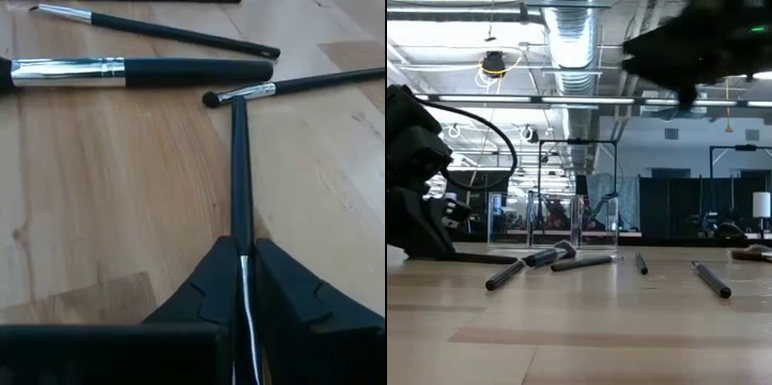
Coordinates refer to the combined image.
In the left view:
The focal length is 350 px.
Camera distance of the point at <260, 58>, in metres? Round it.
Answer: About 0.17 metres from the camera.
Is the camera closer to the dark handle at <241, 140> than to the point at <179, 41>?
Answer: Yep.
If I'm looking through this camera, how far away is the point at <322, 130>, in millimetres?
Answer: Depth: 138 millimetres.
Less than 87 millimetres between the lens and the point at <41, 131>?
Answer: Nope.
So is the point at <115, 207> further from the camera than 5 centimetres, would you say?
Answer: Yep.
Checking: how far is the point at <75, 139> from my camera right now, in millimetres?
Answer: 125 millimetres or so.
